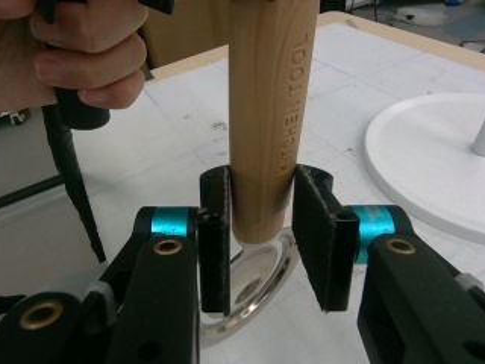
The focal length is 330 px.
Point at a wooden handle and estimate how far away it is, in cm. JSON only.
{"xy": [272, 32], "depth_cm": 7.6}
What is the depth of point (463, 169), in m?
0.29
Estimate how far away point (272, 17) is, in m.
0.07
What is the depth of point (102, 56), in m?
0.14
